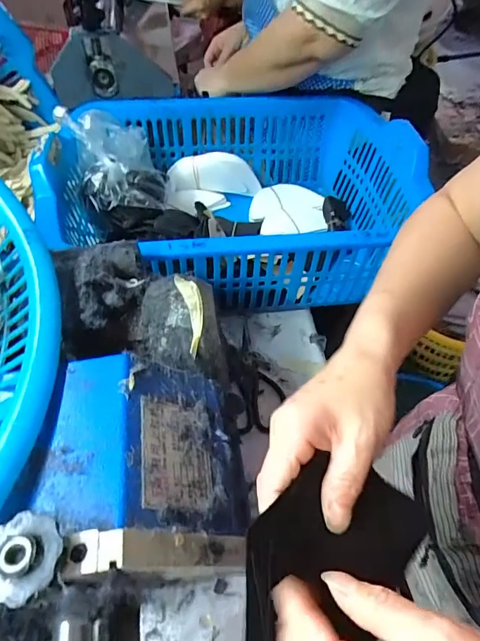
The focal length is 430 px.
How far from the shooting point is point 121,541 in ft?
0.788

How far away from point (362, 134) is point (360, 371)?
2.011 feet

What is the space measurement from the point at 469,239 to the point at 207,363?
0.249m

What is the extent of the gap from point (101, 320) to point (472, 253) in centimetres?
31.6

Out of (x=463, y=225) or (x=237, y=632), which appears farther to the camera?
(x=463, y=225)

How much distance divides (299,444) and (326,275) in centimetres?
39.1

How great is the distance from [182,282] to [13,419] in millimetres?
209

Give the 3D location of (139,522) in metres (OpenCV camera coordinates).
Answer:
(-0.062, 0.124, 0.266)

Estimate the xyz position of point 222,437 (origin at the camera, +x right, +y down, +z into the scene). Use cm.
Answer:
(-1.5, 9.5, 35.0)

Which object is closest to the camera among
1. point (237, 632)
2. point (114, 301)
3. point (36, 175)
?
point (237, 632)

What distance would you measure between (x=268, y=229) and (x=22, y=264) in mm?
500

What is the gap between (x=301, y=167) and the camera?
0.832m

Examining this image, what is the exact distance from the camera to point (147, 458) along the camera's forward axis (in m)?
0.297

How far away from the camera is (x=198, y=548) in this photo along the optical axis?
27.3cm

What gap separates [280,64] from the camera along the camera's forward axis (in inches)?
25.88

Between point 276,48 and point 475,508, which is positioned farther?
point 276,48

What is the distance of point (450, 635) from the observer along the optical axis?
179 millimetres

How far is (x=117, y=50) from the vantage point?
0.685 metres

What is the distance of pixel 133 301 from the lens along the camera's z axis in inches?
16.98

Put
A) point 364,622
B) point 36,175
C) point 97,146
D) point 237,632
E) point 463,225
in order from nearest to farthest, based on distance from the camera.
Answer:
point 364,622, point 237,632, point 463,225, point 36,175, point 97,146

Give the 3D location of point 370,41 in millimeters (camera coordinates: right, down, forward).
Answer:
(192, -410, 632)

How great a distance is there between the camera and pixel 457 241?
33.4cm

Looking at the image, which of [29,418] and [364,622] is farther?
[29,418]
